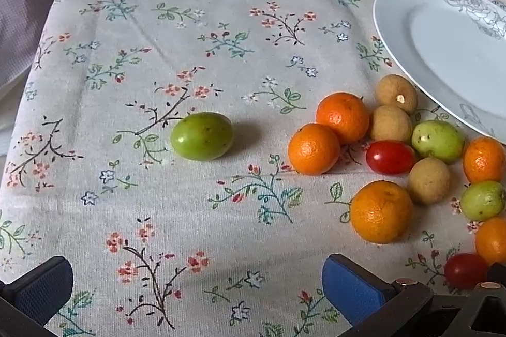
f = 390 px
1. If you stretched a string from the white plate at [463, 50] straight to the green apple at [437, 139], how long would it be? Reply in plain English.
131 mm
2. Does the oval green fruit at [202, 137] stretch wider than 51 mm? Return a boolean.
False
3. Which is the far one, the white plate or the green apple at [437, 139]? Reply in plain English.
Farther: the white plate
